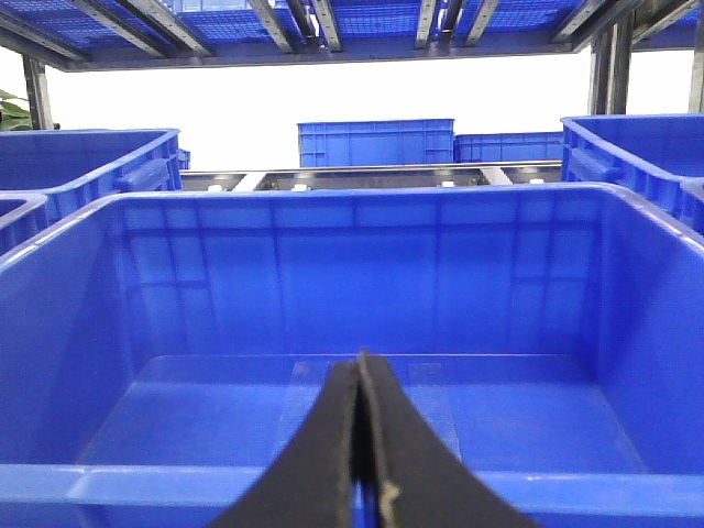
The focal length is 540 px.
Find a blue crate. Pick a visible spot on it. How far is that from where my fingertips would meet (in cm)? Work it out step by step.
Where the fingertips would meet: at (362, 400), depth ≈ 11.7 cm
Blue crate: at (419, 140), depth ≈ 149.9 cm
Ahead = object depth − fingertip depth = 149.9 − 11.7 = 138.2 cm
Right of the fingertips ≈ 19.3 cm
Down from the fingertips ≈ -34.0 cm
Distance = √(ahead² + right² + down²) = √(138.2² + 19.3² + (-34.0)²) = 143.6 cm
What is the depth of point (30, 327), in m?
0.35
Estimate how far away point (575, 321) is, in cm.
47.9
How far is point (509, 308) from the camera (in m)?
0.48
